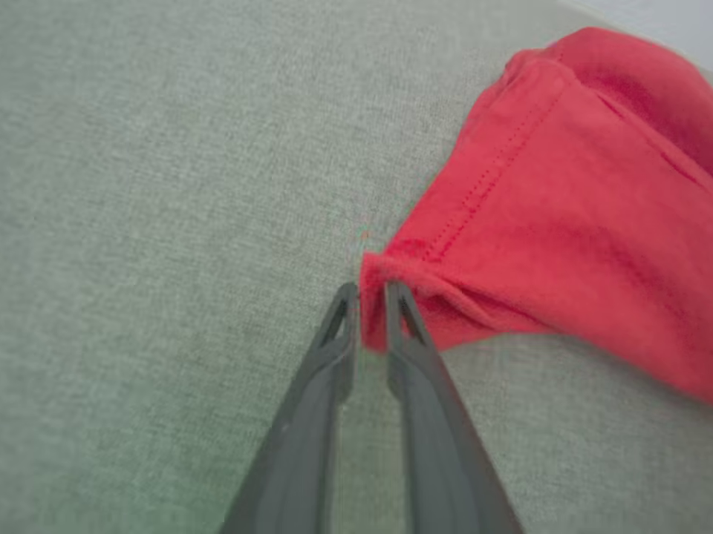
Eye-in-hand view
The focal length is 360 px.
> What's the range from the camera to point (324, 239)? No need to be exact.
127 mm.
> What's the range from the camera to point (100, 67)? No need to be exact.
144 mm.
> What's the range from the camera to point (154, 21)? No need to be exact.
162 mm.
